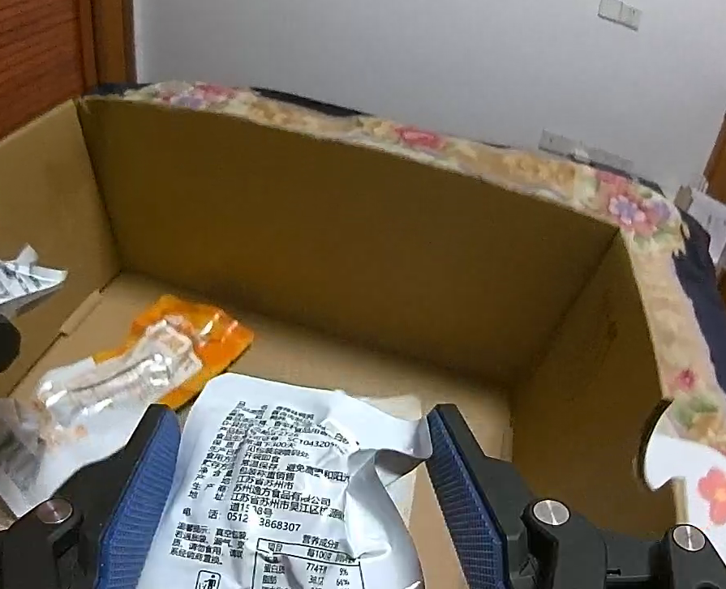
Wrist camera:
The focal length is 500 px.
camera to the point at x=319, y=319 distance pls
0.292 metres
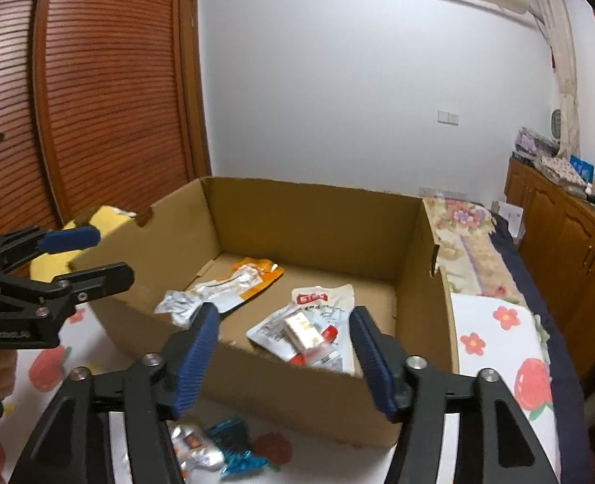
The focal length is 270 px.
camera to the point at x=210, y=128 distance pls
2.094 metres
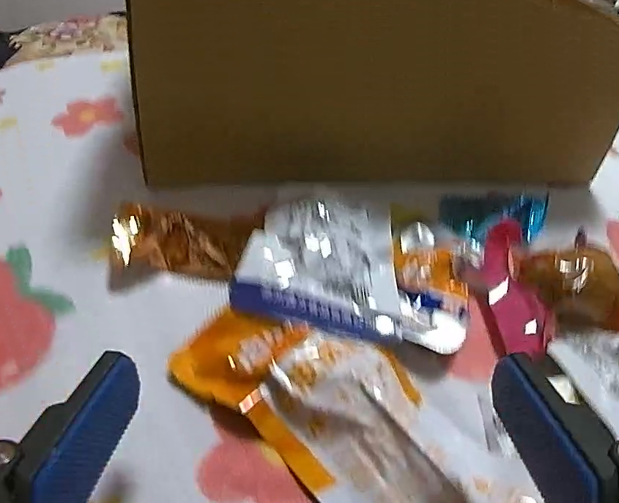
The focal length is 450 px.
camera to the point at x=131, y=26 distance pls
0.162 metres
